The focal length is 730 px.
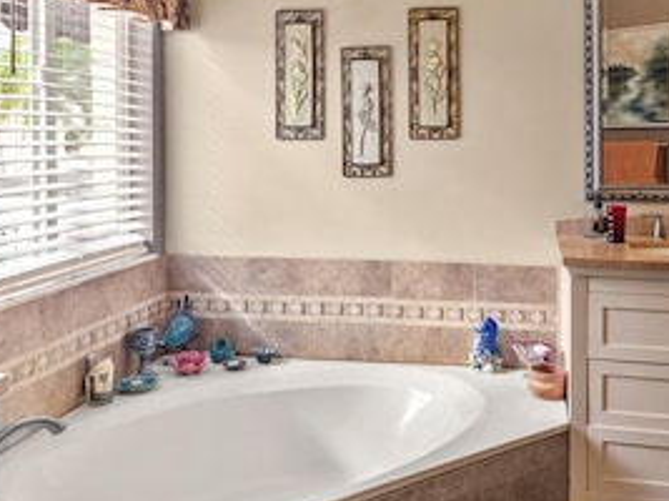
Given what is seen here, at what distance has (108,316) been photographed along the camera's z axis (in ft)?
8.88

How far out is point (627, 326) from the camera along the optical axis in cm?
222

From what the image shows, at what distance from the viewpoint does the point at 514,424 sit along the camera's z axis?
2308mm

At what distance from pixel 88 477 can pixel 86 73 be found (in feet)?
4.31

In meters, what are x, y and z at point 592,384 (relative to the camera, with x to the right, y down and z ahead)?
(0.81, 0.41, 2.27)

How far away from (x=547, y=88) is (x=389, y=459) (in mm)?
1489

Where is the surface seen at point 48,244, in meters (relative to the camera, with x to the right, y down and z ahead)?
(-0.90, -0.03, 2.45)

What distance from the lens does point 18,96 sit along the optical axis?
224 cm

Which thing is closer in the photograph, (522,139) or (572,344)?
(572,344)

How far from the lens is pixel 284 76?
2.92 m

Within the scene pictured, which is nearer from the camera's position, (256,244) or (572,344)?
(572,344)

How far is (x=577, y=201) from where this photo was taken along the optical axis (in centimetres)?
273

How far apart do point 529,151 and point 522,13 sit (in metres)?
0.53

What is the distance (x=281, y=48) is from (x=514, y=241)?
1203 millimetres

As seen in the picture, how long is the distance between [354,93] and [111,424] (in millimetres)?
1460

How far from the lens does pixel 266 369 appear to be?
9.53 feet

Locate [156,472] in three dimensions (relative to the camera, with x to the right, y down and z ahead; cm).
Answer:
(-57, 71, 254)

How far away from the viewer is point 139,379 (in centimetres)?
271

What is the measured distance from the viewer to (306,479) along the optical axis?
2746mm

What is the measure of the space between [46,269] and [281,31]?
49.4 inches
